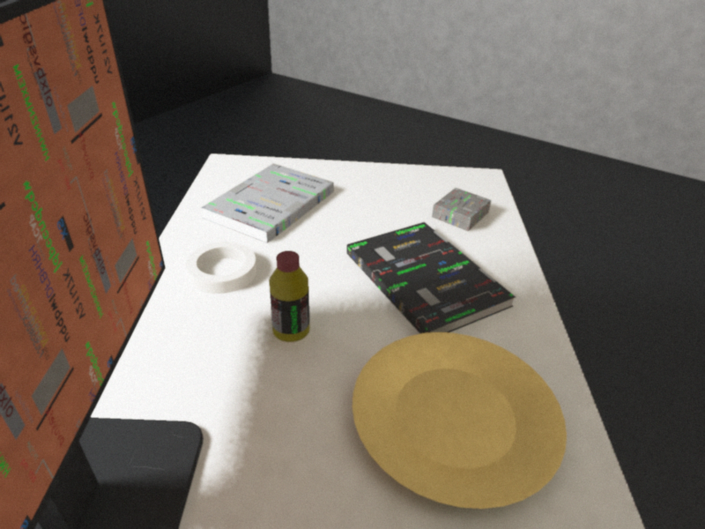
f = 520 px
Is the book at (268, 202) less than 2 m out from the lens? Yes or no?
yes
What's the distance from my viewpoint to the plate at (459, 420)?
0.620 m
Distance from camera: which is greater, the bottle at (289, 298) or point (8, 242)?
the bottle at (289, 298)
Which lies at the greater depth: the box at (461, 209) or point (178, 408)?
the box at (461, 209)
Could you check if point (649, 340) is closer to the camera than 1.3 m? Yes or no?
no
